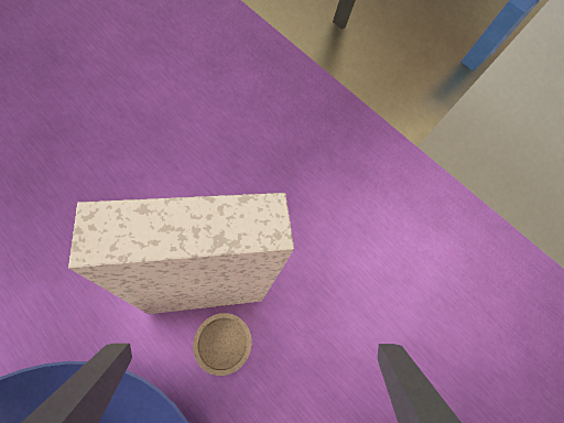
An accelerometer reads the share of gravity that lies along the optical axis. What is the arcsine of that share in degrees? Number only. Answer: 63
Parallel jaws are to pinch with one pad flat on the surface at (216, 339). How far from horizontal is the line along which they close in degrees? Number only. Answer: 90
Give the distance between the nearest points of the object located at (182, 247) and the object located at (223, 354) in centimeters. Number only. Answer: 1
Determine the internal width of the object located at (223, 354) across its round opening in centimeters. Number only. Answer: 4
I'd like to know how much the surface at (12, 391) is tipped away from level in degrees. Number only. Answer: 56
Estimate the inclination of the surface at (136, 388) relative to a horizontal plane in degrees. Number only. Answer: 58
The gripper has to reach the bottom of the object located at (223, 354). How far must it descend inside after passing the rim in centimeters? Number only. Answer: 1
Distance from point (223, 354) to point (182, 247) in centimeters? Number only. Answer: 18
